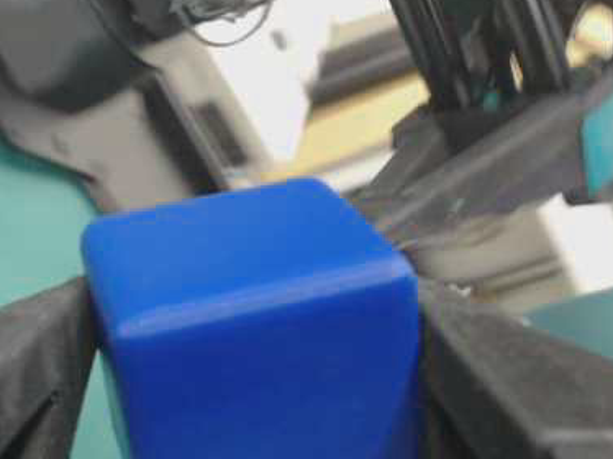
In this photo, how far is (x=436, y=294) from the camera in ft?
0.473

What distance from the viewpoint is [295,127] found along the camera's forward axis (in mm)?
1035

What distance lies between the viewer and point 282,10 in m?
1.094

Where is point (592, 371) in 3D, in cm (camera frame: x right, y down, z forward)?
(2.9, 1.4, 11.0)

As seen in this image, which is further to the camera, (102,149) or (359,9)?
(359,9)

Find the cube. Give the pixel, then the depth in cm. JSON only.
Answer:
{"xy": [258, 361], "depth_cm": 12.7}

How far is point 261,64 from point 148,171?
0.306m

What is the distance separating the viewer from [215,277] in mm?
130

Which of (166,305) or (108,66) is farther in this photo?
(108,66)

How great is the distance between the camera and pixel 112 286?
5.16 inches

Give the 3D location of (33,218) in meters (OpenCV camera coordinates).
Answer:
(-0.159, -0.006, 0.615)

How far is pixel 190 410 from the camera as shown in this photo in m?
0.128

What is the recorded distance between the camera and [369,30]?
186.5 centimetres

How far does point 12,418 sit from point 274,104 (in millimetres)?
898

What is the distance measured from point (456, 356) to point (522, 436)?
0.074 ft

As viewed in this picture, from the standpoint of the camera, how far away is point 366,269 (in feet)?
0.424

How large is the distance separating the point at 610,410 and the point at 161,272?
0.193 ft

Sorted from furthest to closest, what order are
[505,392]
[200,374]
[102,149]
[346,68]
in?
[346,68] → [102,149] → [200,374] → [505,392]
